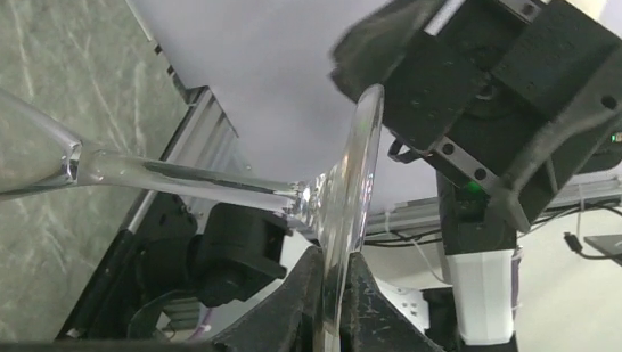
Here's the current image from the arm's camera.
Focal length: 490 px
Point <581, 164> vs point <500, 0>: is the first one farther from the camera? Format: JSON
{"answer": false}
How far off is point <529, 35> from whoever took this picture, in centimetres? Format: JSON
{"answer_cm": 22.5}
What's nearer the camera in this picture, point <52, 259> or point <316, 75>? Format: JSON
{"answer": "point <52, 259>"}
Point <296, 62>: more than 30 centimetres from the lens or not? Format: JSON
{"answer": true}
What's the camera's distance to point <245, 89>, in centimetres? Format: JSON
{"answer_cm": 69.9}
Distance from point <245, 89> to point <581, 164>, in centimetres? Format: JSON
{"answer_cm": 54.7}
